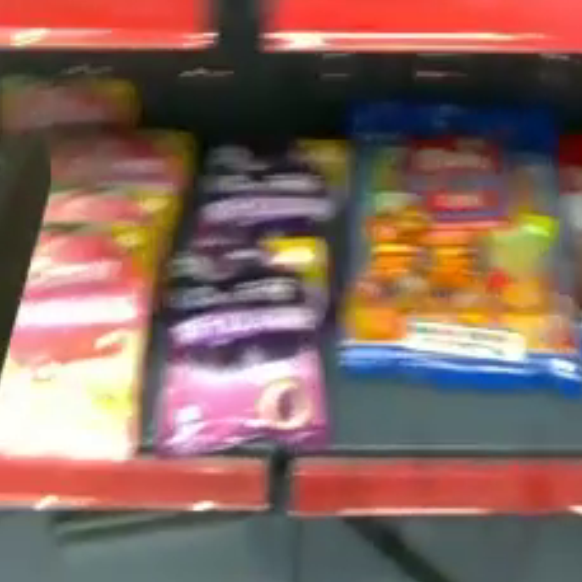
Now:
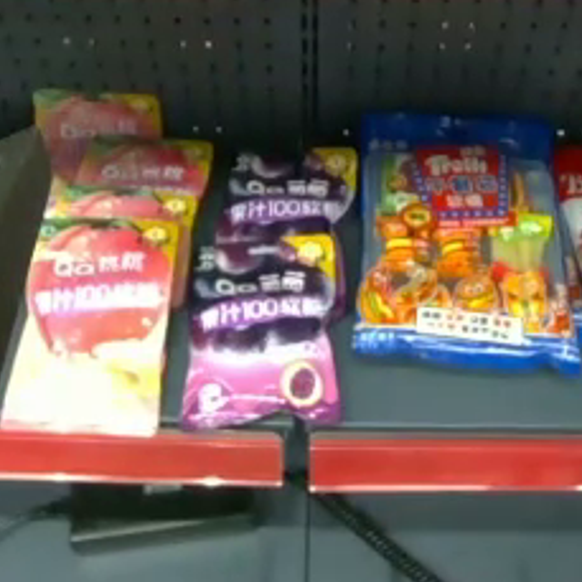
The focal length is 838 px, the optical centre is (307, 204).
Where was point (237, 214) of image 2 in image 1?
[216, 214]
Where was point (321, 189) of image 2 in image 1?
[306, 185]
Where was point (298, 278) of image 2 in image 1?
[280, 286]
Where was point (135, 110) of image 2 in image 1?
[110, 96]
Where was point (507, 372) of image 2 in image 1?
[505, 391]
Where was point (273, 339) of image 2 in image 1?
[254, 355]
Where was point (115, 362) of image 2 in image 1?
[87, 380]
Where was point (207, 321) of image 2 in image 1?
[183, 335]
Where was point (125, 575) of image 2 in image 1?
[111, 566]
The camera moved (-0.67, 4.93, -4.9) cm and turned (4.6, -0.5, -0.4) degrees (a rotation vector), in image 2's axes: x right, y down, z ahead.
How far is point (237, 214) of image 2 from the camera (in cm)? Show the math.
Same point in image 1: (216, 214)
Lens distortion: small
Without the rotation = (216, 214) rotated by (-4.6, 0.5, 0.4) degrees = (223, 281)
Shift in y = 281 - 214 = 67 px
Pixels from centre = 281 - 204 = 77 px
Depth = (focal length × move down - pixels from centre × move ahead) / shift = (838 × 4.93 - 77 × (-4.9)) / 67 = (4131.34 - (-377.3)) / 67 = 4508.64 / 67 = 67.3 cm
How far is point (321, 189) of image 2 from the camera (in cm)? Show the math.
Same point in image 1: (306, 185)
Lens distortion: small
Without the rotation = (306, 185) rotated by (-4.6, 0.5, 0.4) degrees = (313, 252)
Shift in y = 252 - 189 = 63 px
Pixels from centre = 252 - 204 = 48 px
Depth = (focal length × move down - pixels from centre × move ahead) / shift = (838 × 4.93 - 48 × (-4.9)) / 63 = (4131.34 - (-235.2)) / 63 = 4366.54 / 63 = 69.3 cm
